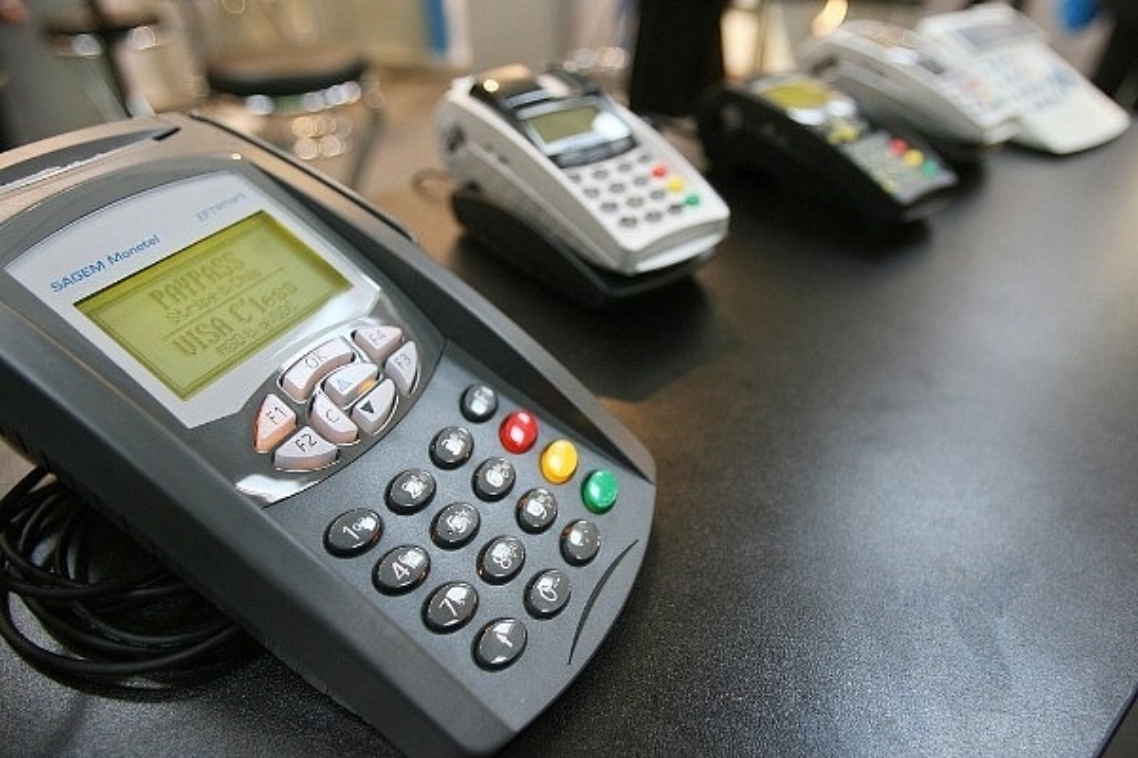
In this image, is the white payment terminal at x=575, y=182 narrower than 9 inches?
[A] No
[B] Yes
B
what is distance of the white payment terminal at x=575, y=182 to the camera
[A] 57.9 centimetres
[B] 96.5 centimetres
A
